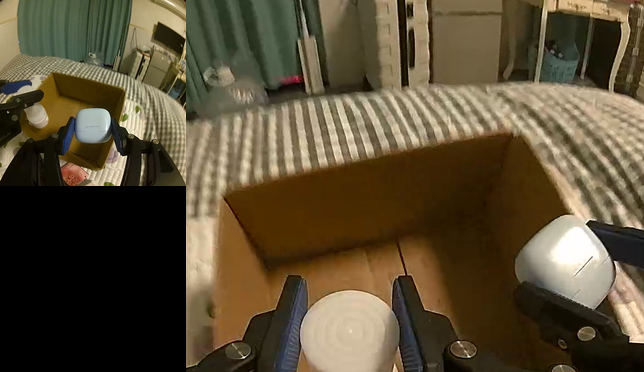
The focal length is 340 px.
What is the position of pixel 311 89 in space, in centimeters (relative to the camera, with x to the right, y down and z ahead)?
(-63.0, -61.3, 202.9)

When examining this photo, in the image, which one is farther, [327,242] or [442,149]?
[327,242]

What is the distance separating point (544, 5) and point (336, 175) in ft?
5.931

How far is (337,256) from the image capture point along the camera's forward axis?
29.1cm

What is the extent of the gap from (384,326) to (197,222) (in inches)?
11.54

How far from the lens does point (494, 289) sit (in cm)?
28.5

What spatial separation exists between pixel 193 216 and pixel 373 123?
0.237m

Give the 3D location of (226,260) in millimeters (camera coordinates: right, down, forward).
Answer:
(-110, 44, 177)

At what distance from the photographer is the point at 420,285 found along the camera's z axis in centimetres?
28.3

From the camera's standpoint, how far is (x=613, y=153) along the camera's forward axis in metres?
0.365

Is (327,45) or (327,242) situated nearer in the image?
(327,242)

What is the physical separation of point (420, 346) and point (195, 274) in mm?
275

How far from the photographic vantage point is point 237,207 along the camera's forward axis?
0.206 metres

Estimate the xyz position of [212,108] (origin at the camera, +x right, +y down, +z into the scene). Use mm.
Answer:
(-846, -344, 1252)

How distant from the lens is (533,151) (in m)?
0.239

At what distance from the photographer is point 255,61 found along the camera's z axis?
182.3cm

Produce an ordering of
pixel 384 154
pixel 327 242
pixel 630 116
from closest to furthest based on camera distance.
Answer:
pixel 384 154 < pixel 327 242 < pixel 630 116

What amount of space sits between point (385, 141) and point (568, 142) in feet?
0.768

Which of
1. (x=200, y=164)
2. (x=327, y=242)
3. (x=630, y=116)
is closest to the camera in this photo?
(x=327, y=242)

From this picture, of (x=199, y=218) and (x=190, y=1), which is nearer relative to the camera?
(x=199, y=218)

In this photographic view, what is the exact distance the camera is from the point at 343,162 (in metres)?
0.217

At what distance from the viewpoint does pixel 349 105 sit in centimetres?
44.6

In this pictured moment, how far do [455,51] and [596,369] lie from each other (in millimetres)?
1790
